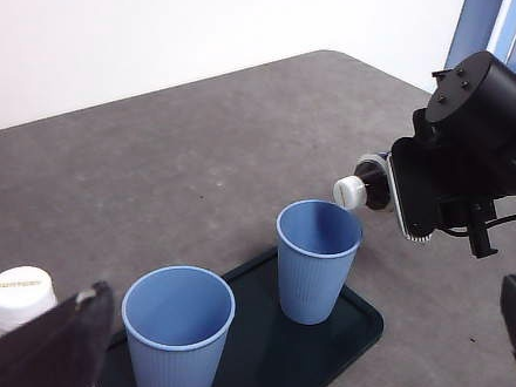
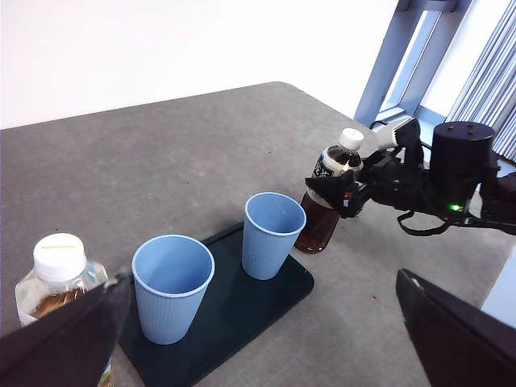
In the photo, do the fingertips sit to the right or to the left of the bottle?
left
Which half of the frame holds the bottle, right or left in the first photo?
left
